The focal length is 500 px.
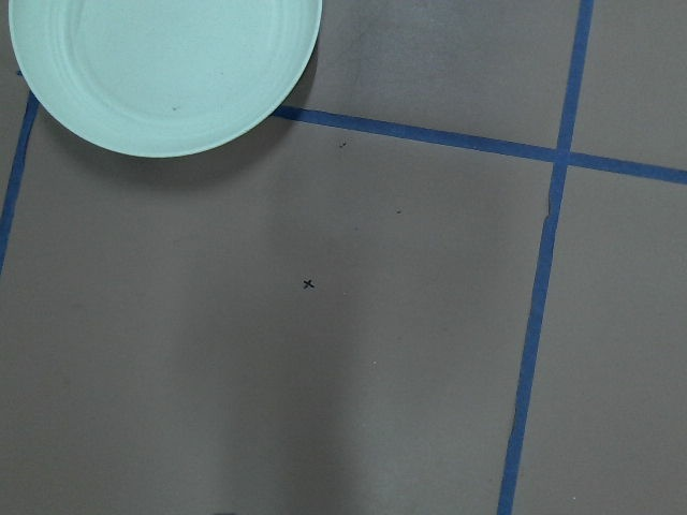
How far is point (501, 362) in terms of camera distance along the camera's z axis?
1.166 ft

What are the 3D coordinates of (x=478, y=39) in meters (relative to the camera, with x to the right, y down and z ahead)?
(0.099, -0.161, 0.368)

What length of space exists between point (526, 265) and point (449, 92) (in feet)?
0.46

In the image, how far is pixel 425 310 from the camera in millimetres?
360

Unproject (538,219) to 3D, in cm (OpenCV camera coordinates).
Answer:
(14.0, -2.6, 36.0)

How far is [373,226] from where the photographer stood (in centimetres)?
36.4

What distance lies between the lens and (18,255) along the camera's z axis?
37.3 cm

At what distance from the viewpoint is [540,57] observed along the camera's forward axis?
0.37 m

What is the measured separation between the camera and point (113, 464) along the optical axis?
362mm

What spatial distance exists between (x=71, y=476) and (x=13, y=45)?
0.32m

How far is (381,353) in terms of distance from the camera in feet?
1.18

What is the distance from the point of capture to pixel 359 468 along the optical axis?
13.99 inches

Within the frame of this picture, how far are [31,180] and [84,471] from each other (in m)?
0.22

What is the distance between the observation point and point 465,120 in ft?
1.20

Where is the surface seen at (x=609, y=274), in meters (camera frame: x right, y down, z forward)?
(0.190, 0.013, 0.356)

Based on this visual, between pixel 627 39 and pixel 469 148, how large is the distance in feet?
0.47

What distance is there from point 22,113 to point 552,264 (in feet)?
1.36
